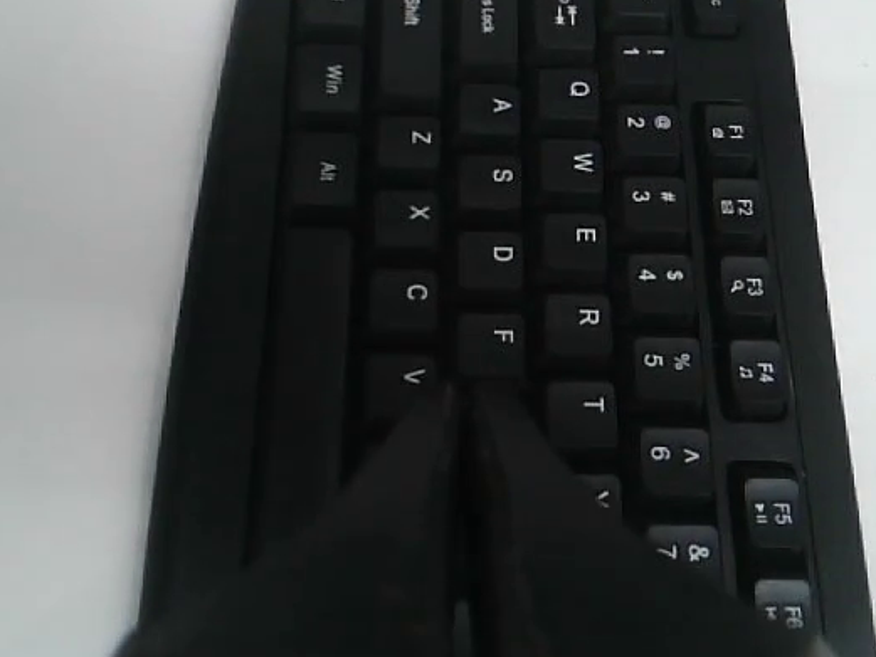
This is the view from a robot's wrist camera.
(1) Could you estimate how far the keyboard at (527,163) is from the camera?
(A) 19.5 centimeters (B) 39.1 centimeters
Solution: (A) 19.5 centimeters
(2) Horizontal alignment with the keyboard requires moving which way, left or right?
(A) right (B) left
Solution: (A) right
(3) In camera terms, does the TCP go up or down to point at the keyboard?
(A) down (B) up
Solution: (B) up
